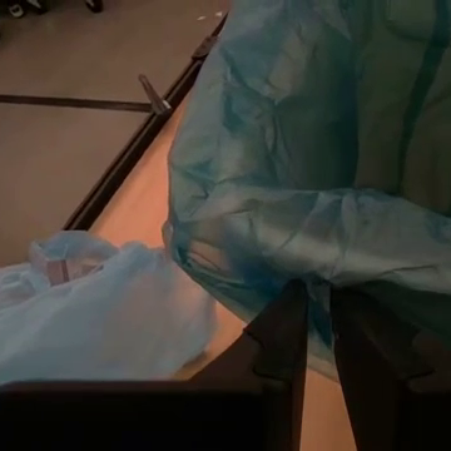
Before grasping the bag at <110, 323>, does the gripper need to go left? Return a boolean. Answer: True
Gripper frame: the bag at <110, 323>'s up/down offset from the tool axis? Answer: Down by 10.4 centimetres.
Range to the bag at <110, 323>? Answer: About 28.3 centimetres.
